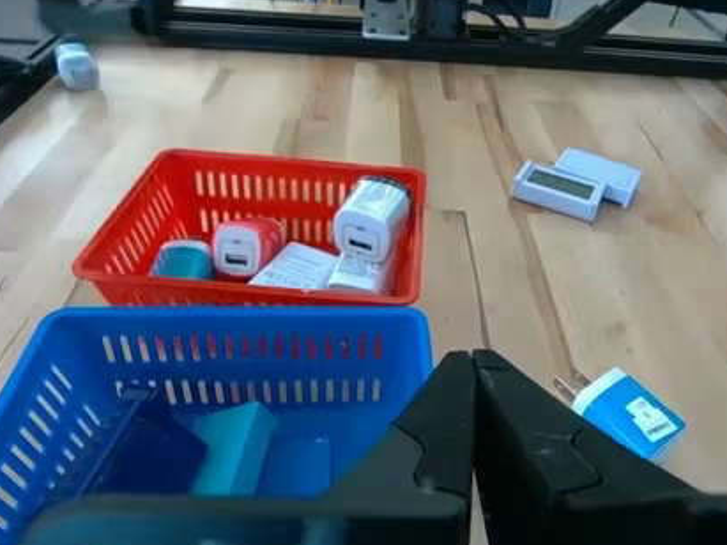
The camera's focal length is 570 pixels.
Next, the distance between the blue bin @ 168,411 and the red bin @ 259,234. 10.8 cm
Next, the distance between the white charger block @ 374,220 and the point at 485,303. 9.5 cm
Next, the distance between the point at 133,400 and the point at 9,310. 13.5 cm
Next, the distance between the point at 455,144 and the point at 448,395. 41.3 cm
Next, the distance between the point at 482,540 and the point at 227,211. 22.9 cm
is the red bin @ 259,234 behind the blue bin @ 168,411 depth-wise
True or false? true
